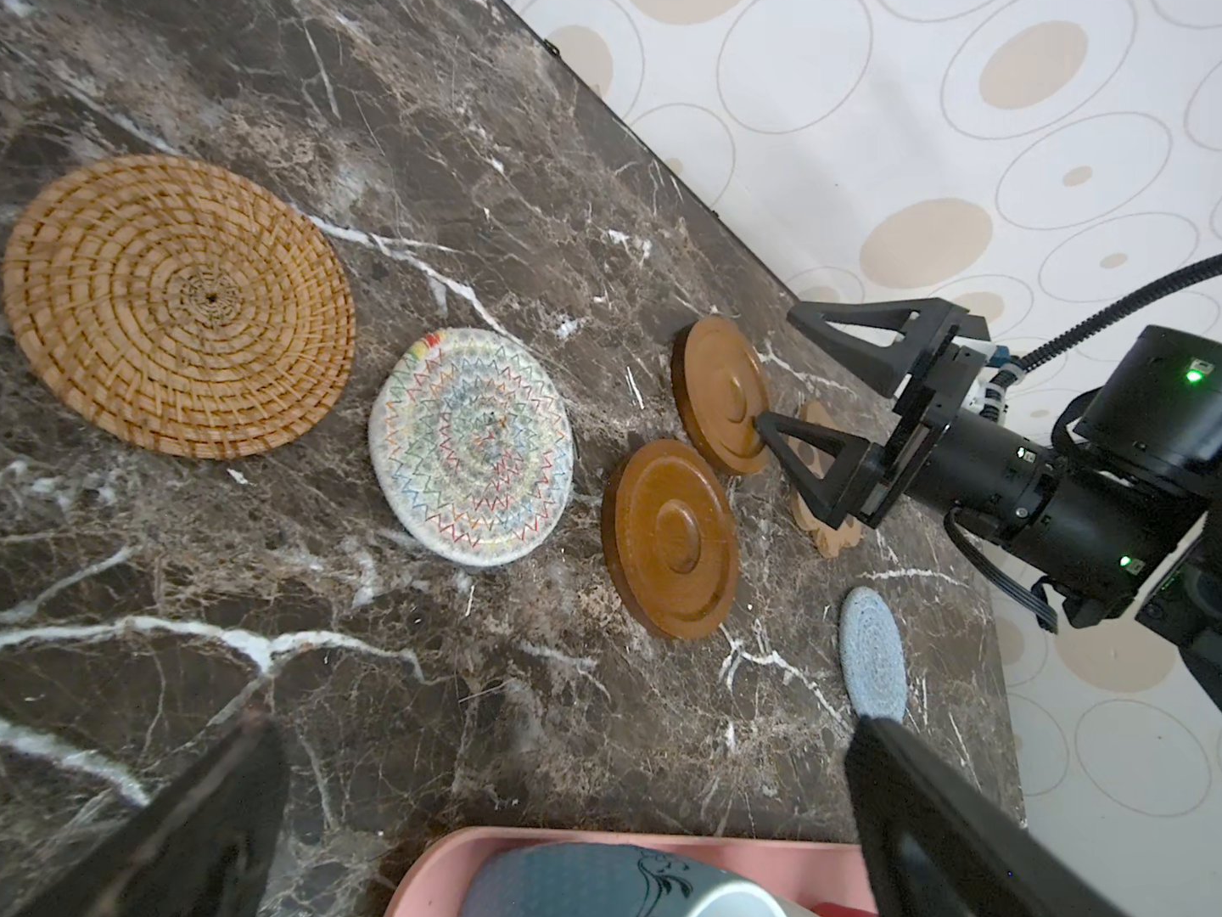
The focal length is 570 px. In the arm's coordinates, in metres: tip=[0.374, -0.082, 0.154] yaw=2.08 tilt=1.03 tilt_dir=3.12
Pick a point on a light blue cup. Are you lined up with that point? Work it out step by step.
Light blue cup: at (561, 890)
Spot straight below the gripper: (290, 713)
Offset right in the picture ≈ 0.072 m
Offset up in the picture ≈ -0.048 m
Picture right, in the arm's axes = (cos(yaw), sin(yaw)) = (cos(2.08), sin(2.08)) = (-0.487, 0.873)
Picture up, in the arm's axes = (-sin(yaw), cos(yaw)) = (-0.873, -0.487)
Move = offset right · picture right + offset up · picture up = 0.072 · (-0.487, 0.873) + (-0.048) · (-0.873, -0.487) = (0.007, 0.086) m
Target = tip + move = (0.374, -0.082) + (0.007, 0.086) = (0.381, 0.004) m
Distance to move = √(0.007² + 0.086²) = 0.086 m
Lined up (within 0.02 m)? 0.086 ≥ 0.02, so no
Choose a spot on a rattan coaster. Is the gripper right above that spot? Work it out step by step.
Rattan coaster: at (176, 289)
Spot straight below the gripper: (290, 713)
Offset right in the picture ≈ -0.060 m
Offset up in the picture ≈ 0.131 m
Picture right, in the arm's axes = (cos(yaw), sin(yaw)) = (cos(2.08), sin(2.08)) = (-0.487, 0.873)
Picture up, in the arm's axes = (-sin(yaw), cos(yaw)) = (-0.873, -0.487)
Move = offset right · picture right + offset up · picture up = -0.060 · (-0.487, 0.873) + 0.131 · (-0.873, -0.487) = (-0.085, -0.116) m
Target = tip + move = (0.374, -0.082) + (-0.085, -0.116) = (0.289, -0.198) m
Distance to move = √((-0.085)² + (-0.116)²) = 0.144 m
Lined up (within 0.02 m)? 0.144 ≥ 0.02, so no
